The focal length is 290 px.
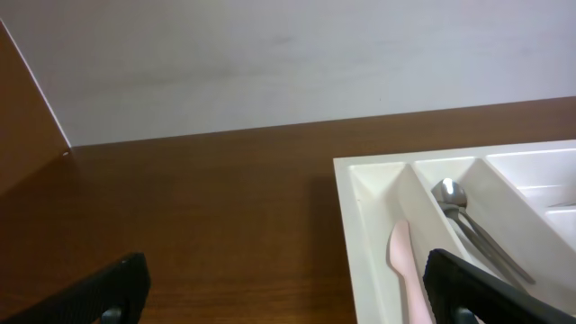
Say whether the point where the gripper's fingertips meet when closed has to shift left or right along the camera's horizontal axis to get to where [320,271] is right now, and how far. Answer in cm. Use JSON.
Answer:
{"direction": "right", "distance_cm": 3.3}

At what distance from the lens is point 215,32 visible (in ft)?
1.777

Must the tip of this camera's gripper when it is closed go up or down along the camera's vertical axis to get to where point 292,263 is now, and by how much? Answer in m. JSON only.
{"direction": "down", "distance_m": 0.072}

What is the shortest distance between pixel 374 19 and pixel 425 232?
403mm

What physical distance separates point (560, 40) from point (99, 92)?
0.897 metres

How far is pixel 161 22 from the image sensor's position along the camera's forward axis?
53.5 cm

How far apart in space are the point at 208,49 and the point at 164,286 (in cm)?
42.9

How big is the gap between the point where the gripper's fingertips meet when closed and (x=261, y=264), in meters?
0.231

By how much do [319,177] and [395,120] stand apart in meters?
0.242

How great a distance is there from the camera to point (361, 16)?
1.716ft

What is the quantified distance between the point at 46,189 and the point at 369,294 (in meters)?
0.579

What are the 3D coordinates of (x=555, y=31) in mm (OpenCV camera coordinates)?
(483, -237, 525)

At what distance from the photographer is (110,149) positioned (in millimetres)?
628

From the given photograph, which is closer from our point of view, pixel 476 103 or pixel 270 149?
pixel 270 149

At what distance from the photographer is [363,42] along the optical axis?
1.784 ft

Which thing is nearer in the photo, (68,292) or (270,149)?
(68,292)

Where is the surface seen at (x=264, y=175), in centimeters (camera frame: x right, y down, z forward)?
(-4.0, 1.9, 46.6)

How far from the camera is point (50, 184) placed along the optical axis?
0.526 m

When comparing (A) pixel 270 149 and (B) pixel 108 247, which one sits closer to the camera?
(B) pixel 108 247

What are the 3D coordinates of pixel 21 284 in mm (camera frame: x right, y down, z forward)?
(-303, 138, 328)

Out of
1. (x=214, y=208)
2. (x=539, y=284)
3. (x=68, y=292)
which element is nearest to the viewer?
(x=68, y=292)

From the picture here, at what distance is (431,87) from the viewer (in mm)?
580

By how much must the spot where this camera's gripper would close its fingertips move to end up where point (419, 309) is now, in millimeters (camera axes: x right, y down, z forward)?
(112, 90, 150)

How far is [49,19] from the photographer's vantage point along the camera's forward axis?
537mm

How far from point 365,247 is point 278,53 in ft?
1.385

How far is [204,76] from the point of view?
580mm

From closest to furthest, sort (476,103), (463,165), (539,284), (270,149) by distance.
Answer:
(539,284), (463,165), (270,149), (476,103)
